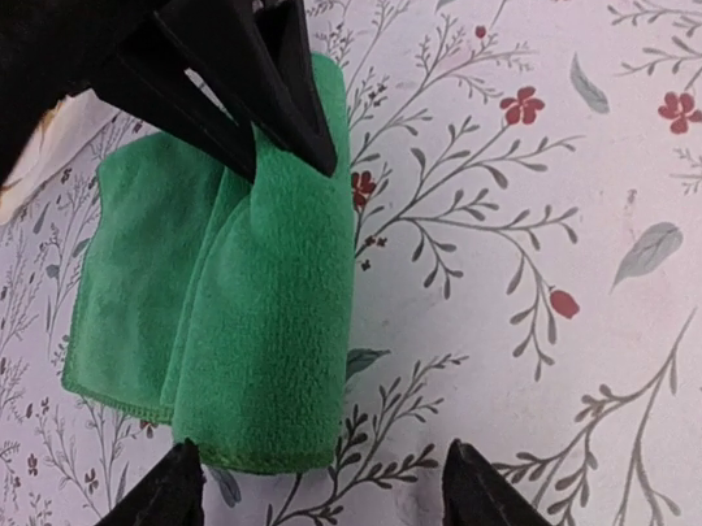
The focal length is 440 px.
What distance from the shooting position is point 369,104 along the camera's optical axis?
190 millimetres

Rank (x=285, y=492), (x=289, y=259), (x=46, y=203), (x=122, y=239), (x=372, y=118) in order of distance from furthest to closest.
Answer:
(x=46, y=203), (x=122, y=239), (x=372, y=118), (x=285, y=492), (x=289, y=259)

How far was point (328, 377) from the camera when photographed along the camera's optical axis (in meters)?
0.121

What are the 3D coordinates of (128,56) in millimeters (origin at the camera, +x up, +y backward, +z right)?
(60, -108, -65)

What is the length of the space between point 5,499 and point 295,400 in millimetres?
304

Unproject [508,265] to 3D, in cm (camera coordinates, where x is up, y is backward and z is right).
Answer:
(-0.1, -14.1, 5.2)

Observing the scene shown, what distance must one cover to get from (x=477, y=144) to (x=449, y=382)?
8.8cm

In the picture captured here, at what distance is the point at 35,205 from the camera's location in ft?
1.094

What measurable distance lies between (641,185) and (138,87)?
16.6 centimetres

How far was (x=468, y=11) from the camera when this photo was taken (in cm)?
18.3

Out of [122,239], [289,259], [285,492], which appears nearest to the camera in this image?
[289,259]

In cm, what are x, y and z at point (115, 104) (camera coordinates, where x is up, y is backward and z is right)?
(5.0, -12.1, -7.5)

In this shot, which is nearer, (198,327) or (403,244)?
(198,327)

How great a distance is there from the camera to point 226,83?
116mm

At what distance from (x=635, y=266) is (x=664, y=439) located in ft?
0.178

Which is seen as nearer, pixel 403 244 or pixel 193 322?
pixel 193 322

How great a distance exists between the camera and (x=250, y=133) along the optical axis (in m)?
0.140

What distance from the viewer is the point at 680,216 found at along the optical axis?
4.65 inches

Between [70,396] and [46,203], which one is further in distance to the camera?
[46,203]

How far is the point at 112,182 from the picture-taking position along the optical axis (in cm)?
22.6

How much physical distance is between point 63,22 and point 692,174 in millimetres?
178

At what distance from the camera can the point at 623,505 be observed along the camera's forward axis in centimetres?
10.1

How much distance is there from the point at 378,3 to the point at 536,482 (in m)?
0.232
